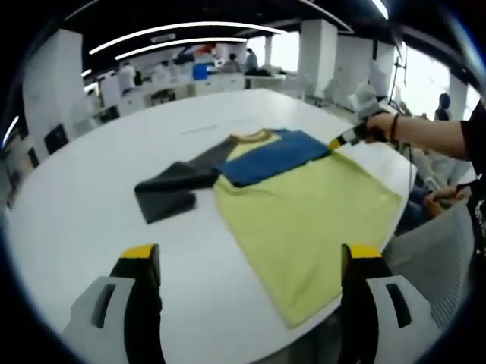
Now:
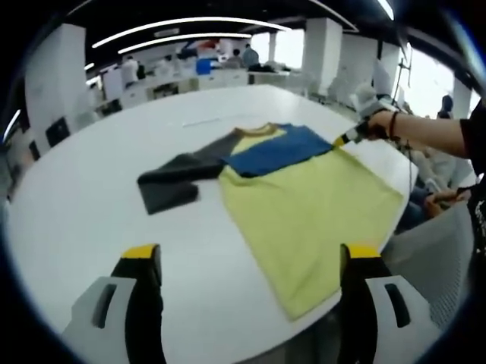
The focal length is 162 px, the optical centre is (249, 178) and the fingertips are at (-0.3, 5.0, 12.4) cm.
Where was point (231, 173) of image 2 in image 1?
[225, 182]
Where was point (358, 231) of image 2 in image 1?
[355, 235]
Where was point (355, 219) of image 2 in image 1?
[353, 223]
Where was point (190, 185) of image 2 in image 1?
[187, 194]
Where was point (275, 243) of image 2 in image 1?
[271, 249]
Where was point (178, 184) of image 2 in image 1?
[175, 193]
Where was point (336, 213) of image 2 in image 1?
[332, 217]
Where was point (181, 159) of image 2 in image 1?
[177, 167]
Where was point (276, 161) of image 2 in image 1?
[270, 168]
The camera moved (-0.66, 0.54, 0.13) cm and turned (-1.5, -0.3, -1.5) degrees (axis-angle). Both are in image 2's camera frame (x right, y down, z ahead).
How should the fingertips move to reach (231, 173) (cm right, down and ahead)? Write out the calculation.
Match in image 1: (225, 182)
Lens distortion: small
Corrected for the turn = (225, 182) rotated by (1.5, 0.3, 1.5) degrees = (226, 177)
Shift in x = 226 − 231 = -5 px, too small to triangulate
Depth ≈ 29.5 cm
Right of the camera = (x − centre x) × depth ÷ focal length = (231 − 249) × 29.5 ÷ 162 = -3.3 cm
Down from the camera = (y − centre y) × depth ÷ focal length = (173 − 178) × 29.5 ÷ 162 = -0.9 cm
Offset = (right, down, depth) − fingertips = (-3.3, -0.9, 29.5) − (-0.3, 5.0, 12.4) = (-3.0, -5.9, 17.1) cm
Between the fingers? no
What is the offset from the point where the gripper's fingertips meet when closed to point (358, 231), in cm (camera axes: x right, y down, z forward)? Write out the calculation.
Match in image 1: (355, 235)
Lens distortion: too large to triangulate
Depth ≈ 21.1 cm
Right of the camera ≈ 17.9 cm
Down from the camera ≈ 8.8 cm
Offset = (right, down, depth) − fingertips = (17.9, 8.8, 21.1) − (-0.3, 5.0, 12.4) = (18.2, 3.8, 8.7) cm
Between the fingers? no
